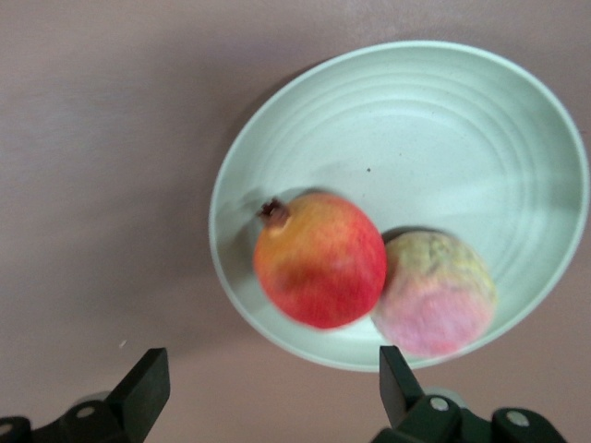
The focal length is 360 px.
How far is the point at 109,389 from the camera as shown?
33.0 cm

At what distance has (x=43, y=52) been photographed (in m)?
0.199

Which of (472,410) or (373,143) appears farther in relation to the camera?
(472,410)

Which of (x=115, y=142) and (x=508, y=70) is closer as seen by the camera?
(x=508, y=70)

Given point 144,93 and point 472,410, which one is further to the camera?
point 472,410

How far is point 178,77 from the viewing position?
0.203 metres

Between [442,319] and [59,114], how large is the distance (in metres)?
0.259

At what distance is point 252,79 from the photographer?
0.203m

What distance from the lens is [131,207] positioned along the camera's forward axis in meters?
0.242

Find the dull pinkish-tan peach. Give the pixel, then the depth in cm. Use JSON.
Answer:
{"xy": [434, 294], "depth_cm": 20.6}

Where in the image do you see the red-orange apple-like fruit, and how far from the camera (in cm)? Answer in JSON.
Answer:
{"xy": [319, 259], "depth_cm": 19.3}

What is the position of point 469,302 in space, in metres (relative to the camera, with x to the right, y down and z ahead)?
(0.100, 0.046, 0.207)

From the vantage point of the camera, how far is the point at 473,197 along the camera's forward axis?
227 millimetres

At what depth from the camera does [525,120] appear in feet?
0.652

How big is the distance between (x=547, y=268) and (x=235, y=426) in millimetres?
306

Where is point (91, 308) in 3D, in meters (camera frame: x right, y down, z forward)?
(-0.165, 0.069, 0.284)

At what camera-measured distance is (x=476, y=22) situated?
0.610ft

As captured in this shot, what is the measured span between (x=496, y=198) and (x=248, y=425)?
0.303 metres

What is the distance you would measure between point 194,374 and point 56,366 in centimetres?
12.4
